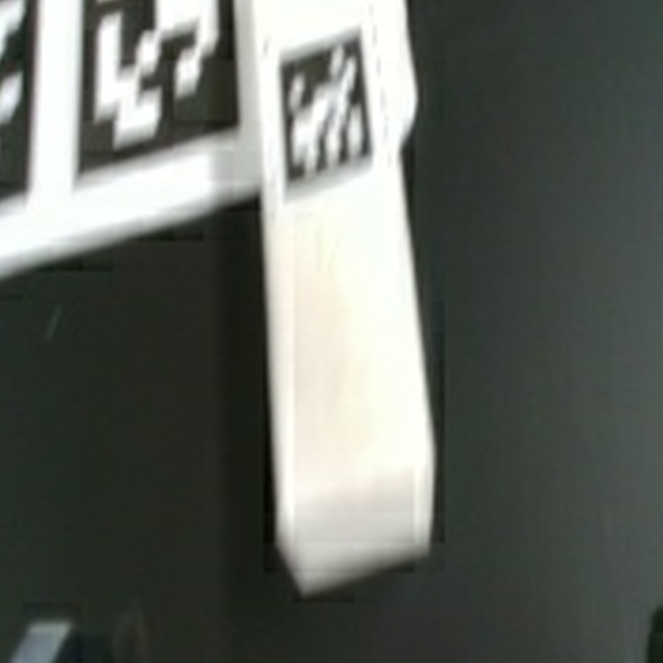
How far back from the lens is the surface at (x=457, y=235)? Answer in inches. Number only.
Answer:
6.2
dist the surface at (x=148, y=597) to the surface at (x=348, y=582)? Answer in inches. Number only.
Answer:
1.9
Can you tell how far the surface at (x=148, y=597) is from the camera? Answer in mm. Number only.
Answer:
147
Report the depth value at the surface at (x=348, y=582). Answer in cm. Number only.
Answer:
14.1
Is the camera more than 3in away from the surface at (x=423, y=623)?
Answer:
Yes
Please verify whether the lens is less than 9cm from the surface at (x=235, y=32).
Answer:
No
